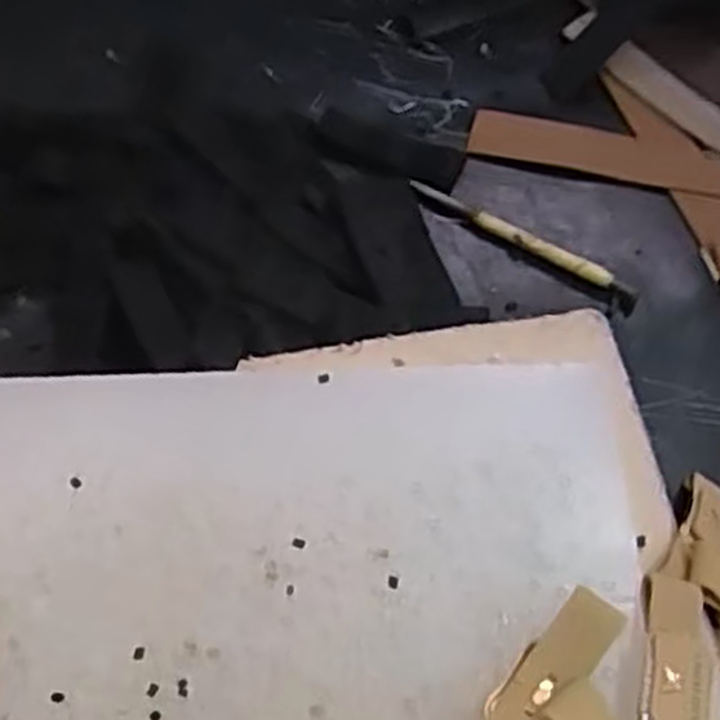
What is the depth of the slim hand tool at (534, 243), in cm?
35.2
